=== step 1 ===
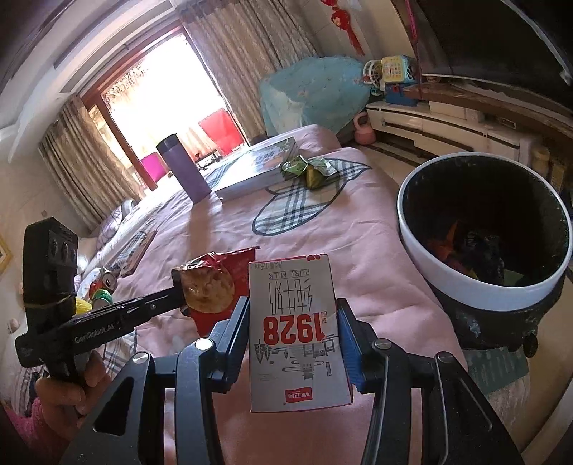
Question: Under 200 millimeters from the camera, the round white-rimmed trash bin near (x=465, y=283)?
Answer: Yep.

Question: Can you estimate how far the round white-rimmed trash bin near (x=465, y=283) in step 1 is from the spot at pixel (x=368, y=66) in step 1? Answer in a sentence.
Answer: As the crow flies, the spot at pixel (x=368, y=66) in step 1 to the round white-rimmed trash bin near (x=465, y=283) in step 1 is 1571 millimeters.

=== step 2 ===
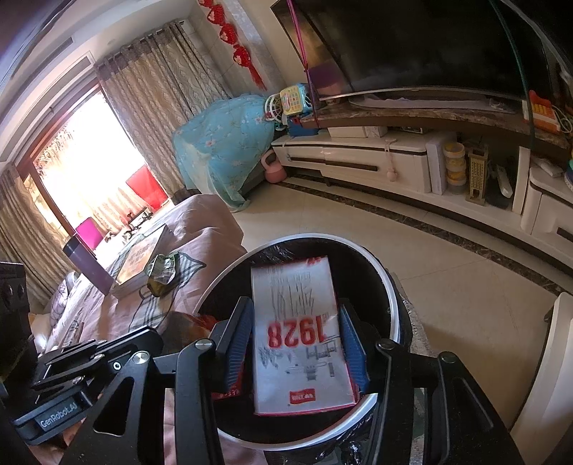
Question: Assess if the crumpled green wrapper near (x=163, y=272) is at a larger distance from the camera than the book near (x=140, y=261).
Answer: Nope.

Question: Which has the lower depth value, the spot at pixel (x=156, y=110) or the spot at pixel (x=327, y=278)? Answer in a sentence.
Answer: Of the spot at pixel (x=156, y=110) and the spot at pixel (x=327, y=278), the lower depth value goes to the spot at pixel (x=327, y=278).

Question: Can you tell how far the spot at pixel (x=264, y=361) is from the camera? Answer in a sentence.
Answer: The spot at pixel (x=264, y=361) sits 97 millimeters from the camera.

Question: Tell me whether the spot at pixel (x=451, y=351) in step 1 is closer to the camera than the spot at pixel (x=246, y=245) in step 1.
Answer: Yep.

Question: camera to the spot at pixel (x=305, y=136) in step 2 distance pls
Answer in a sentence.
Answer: The spot at pixel (x=305, y=136) in step 2 sits 1168 millimeters from the camera.

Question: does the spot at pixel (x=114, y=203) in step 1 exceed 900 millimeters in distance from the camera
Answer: Yep.

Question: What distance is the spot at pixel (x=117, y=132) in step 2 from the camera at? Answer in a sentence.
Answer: The camera sees the spot at pixel (x=117, y=132) in step 2 at a depth of 1886 millimeters.

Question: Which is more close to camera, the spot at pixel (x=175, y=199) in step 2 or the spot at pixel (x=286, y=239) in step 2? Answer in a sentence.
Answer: Of the spot at pixel (x=175, y=199) in step 2 and the spot at pixel (x=286, y=239) in step 2, the one in front from the camera's view is the spot at pixel (x=286, y=239) in step 2.

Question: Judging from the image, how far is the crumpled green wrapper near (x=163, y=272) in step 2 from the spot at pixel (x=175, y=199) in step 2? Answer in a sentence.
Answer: The straight-line distance between the crumpled green wrapper near (x=163, y=272) in step 2 and the spot at pixel (x=175, y=199) in step 2 is 2049 millimeters.

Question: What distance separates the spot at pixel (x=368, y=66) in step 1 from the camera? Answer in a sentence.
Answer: The spot at pixel (x=368, y=66) in step 1 is at a depth of 1028 millimeters.

